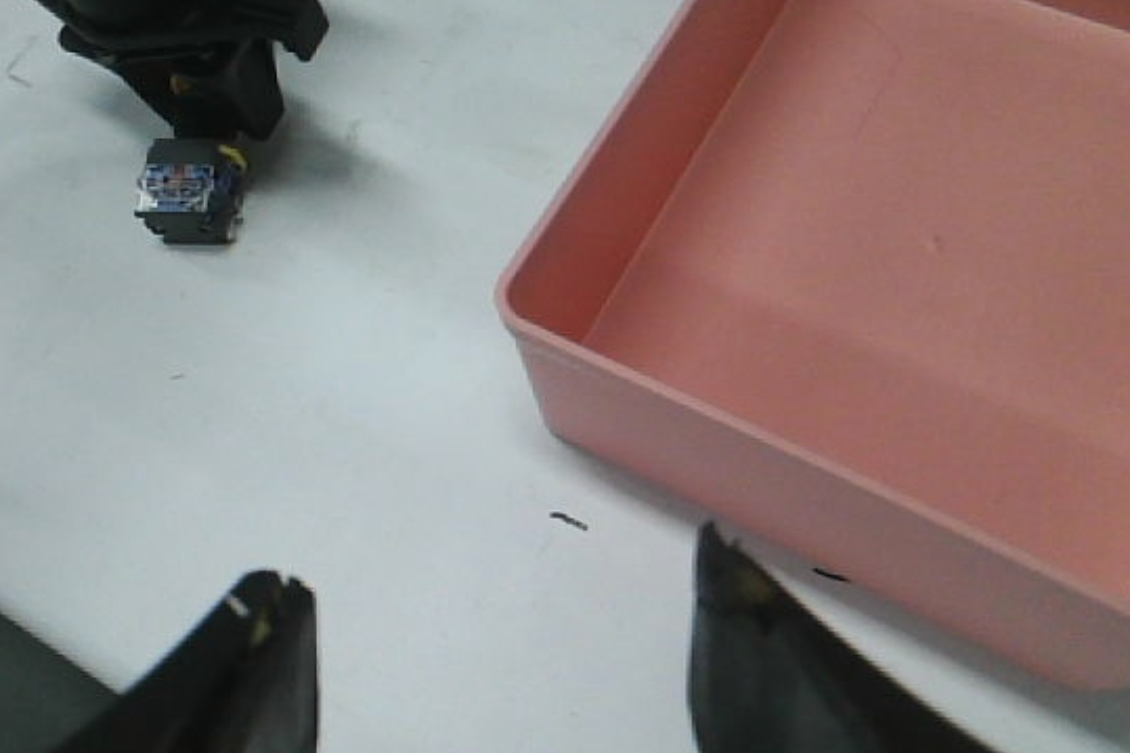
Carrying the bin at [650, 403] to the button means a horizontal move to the left in the frame.
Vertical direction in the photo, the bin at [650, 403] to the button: up.
